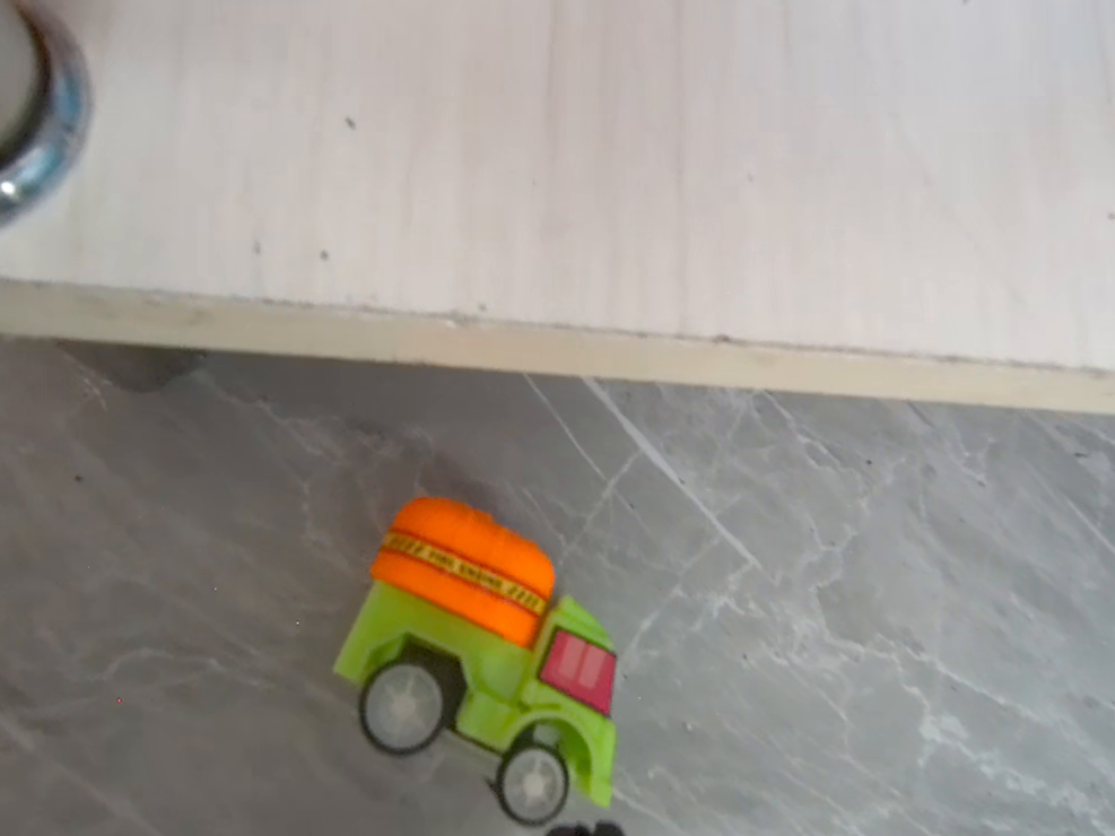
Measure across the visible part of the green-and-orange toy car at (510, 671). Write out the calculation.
Physical size ~ 4.3 cm
Edges: (367, 597), (614, 726)
Size in pixels = sqrt((614 - 367)**2 + (726 - 597)**2) = 279 px
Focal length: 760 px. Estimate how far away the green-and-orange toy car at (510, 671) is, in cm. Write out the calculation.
Depth = focal length * physical size / size in pixels = 760 * 4.3 / 279 = 11.7 cm
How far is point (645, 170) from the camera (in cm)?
9.7
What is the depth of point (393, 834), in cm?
13.4
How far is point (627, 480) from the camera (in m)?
0.156
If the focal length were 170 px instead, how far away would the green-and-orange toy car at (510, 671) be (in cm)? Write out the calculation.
Depth = focal length * physical size / size in pixels = 170 * 4.3 / 279 = 2.6 cm
